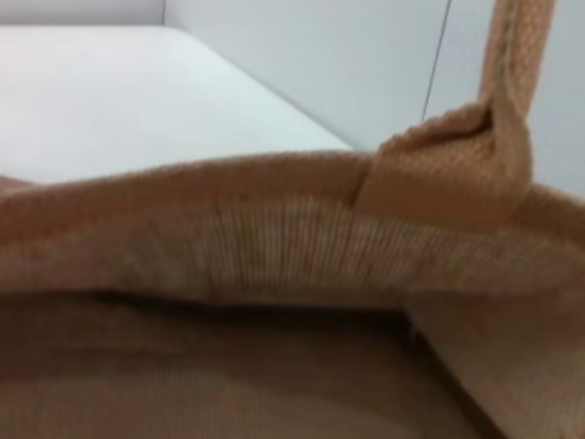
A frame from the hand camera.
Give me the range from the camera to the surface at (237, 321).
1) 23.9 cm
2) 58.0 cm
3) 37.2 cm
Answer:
3) 37.2 cm
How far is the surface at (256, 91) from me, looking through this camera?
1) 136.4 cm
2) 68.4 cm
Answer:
2) 68.4 cm
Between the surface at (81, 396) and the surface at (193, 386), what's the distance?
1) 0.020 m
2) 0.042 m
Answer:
2) 0.042 m
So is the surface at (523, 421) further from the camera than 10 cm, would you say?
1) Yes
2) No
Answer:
1) Yes
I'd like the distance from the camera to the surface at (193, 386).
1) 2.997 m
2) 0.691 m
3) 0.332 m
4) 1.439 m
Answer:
3) 0.332 m
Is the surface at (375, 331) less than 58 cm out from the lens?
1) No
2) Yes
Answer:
2) Yes
